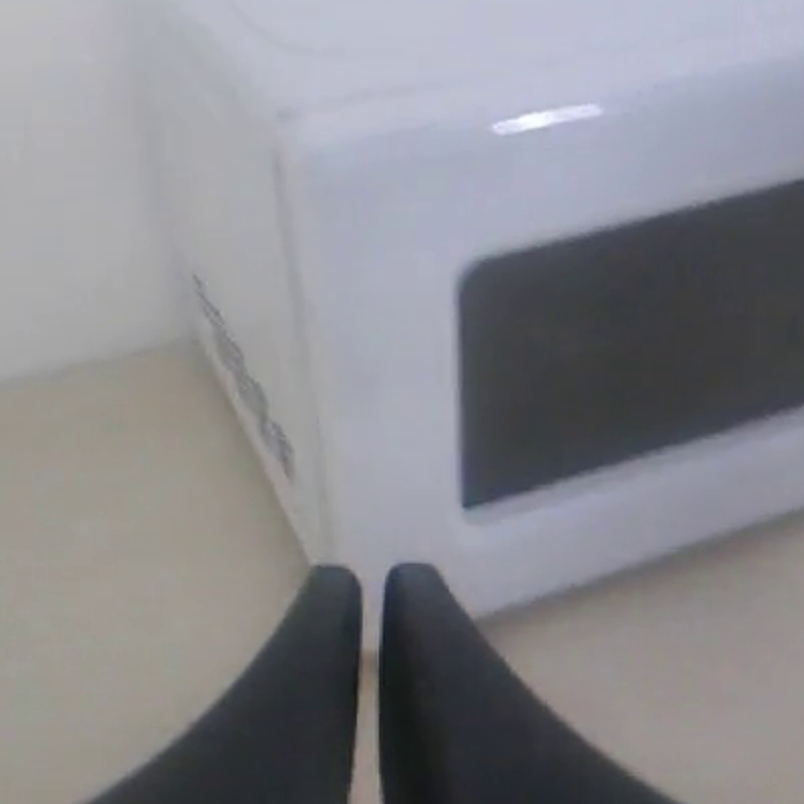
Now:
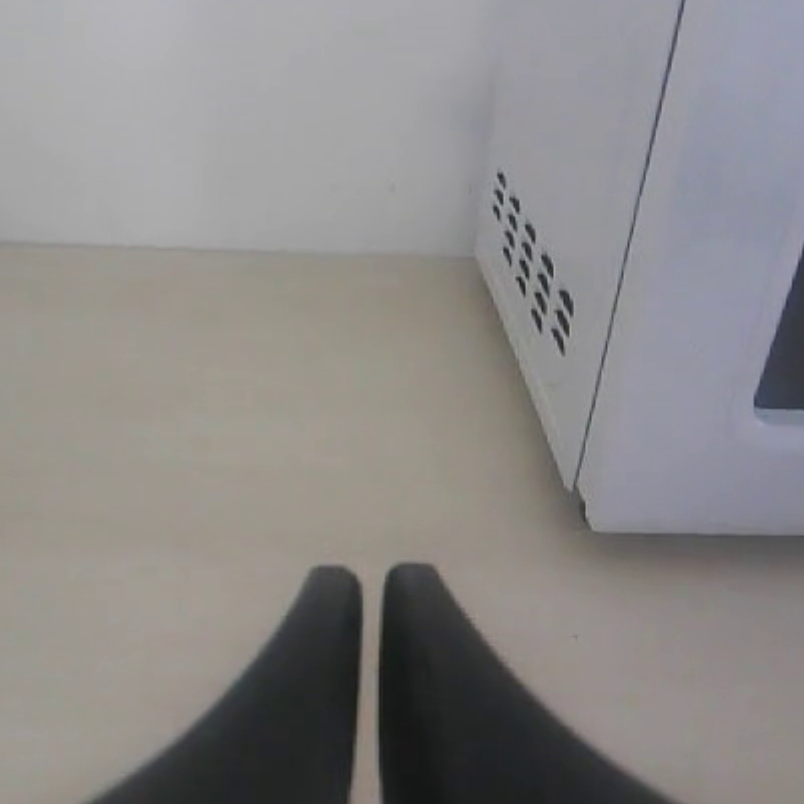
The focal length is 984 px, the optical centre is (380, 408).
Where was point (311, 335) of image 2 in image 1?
[55, 483]
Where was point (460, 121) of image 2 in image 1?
[144, 221]
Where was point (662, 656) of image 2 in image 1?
hidden
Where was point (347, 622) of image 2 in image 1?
on the gripper
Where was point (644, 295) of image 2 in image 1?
[336, 460]
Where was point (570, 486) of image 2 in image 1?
hidden
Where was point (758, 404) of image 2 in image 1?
[465, 508]
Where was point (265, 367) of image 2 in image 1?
[15, 540]
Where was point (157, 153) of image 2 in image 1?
out of view
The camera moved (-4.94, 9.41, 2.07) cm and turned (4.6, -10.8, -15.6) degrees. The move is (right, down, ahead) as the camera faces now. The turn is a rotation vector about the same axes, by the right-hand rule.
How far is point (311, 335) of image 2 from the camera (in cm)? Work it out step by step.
Same point in image 1: (55, 483)
Lens distortion: small
Without the rotation = (55, 483) rotated by (-4.6, 10.8, 15.6) degrees = (229, 495)
Disparity in y = 495 - 335 = 160 px
Pixels from centre = 495 - 408 = 87 px
Depth = (focal length × move down - pixels from centre × move ahead) / disparity = (984 × 9.41 - 87 × 2.07) / 160 = (9259.44 - 180.09) / 160 = 9079.35 / 160 = 56.7 cm
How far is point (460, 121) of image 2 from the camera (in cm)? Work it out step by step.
Same point in image 1: (144, 221)
Lens distortion: small
Without the rotation = (144, 221) rotated by (-4.6, 10.8, 15.6) degrees = (379, 275)
Disparity in y = 275 - 121 = 154 px
Pixels from centre = 275 - 408 = -133 px
Depth = (focal length × move down - pixels from centre × move ahead) / disparity = (984 × 9.41 - (-133) × 2.07) / 154 = (9259.44 - (-275.31)) / 154 = 9534.75 / 154 = 61.9 cm
